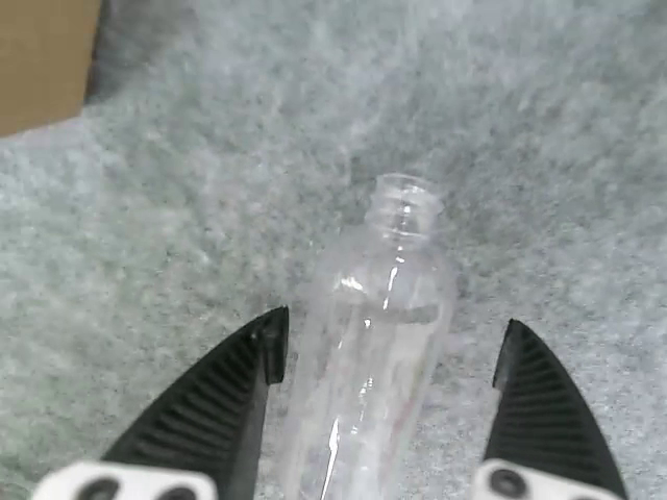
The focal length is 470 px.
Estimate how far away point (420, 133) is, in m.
0.14
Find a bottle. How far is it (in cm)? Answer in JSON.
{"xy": [383, 292], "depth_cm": 15.8}
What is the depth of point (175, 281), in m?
0.16
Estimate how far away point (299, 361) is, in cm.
16.5
